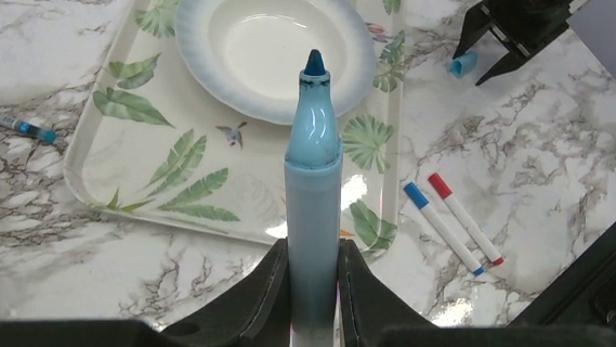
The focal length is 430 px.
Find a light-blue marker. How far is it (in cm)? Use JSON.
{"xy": [313, 207], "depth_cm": 11.0}
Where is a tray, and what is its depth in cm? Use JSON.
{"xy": [127, 163], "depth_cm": 38.2}
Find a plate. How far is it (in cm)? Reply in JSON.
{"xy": [276, 49], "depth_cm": 46.6}
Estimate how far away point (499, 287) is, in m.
0.456
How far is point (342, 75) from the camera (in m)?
0.456
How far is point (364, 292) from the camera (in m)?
0.095
